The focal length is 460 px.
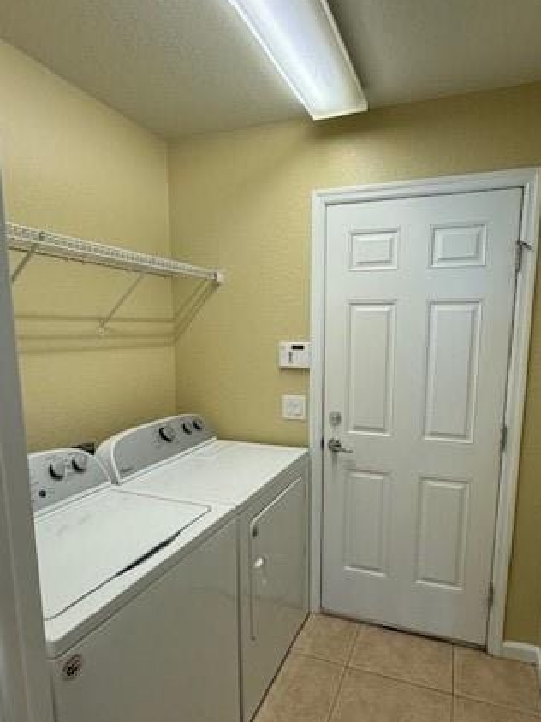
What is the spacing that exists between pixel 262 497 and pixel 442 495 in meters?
0.90

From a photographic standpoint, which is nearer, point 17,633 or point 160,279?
point 17,633

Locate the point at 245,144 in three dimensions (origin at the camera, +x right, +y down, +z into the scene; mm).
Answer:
(-109, -1015, 2296)

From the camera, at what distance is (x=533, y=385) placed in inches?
72.5

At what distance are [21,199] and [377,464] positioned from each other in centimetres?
180

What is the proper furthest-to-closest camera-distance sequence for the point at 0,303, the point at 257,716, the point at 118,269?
the point at 118,269 > the point at 257,716 > the point at 0,303

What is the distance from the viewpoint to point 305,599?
88.4 inches

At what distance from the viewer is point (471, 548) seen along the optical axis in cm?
197

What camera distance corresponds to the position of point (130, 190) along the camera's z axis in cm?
224

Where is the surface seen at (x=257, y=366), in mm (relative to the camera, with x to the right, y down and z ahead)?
(-59, 43, 2327)

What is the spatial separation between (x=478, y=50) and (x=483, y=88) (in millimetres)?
263

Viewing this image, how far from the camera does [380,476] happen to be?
213 cm

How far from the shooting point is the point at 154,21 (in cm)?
156

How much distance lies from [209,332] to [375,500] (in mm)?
1199

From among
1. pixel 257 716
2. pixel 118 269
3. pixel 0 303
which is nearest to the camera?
pixel 0 303

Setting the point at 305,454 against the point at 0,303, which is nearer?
the point at 0,303

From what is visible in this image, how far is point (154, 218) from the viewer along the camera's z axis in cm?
240

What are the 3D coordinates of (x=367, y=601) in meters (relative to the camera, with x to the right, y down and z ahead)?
(0.49, 1.23, 2.19)

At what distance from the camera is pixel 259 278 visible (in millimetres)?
2297

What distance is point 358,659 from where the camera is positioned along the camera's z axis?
196cm

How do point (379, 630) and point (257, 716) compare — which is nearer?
point (257, 716)

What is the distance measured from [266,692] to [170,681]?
0.85 meters

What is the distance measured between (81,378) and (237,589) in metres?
1.07
